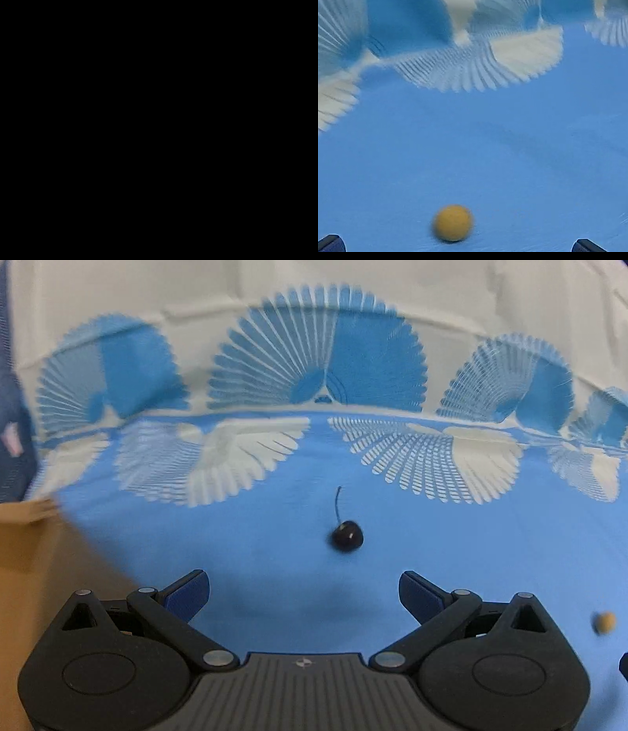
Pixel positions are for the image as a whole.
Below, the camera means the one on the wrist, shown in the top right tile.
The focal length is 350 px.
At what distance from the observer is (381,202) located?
0.27m

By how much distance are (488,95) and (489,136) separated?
0.254 ft

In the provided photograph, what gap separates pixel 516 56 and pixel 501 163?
0.22 metres

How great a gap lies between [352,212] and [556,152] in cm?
18.3

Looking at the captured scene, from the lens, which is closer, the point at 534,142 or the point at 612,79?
the point at 534,142

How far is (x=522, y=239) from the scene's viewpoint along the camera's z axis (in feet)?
0.76

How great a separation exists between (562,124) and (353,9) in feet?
1.04

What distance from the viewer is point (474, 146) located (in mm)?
323

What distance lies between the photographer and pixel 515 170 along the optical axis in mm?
294

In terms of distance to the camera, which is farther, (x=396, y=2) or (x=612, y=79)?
(x=396, y=2)

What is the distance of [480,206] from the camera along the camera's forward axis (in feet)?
0.86

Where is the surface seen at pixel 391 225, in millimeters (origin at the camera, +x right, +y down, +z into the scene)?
(-61, 75, 251)

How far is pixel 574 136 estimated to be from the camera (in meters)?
0.33

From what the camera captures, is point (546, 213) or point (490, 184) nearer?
point (546, 213)

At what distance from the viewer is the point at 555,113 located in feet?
1.18

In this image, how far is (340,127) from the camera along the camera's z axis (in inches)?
14.35

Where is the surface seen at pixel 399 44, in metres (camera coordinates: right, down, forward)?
(-0.105, -0.119, 0.488)
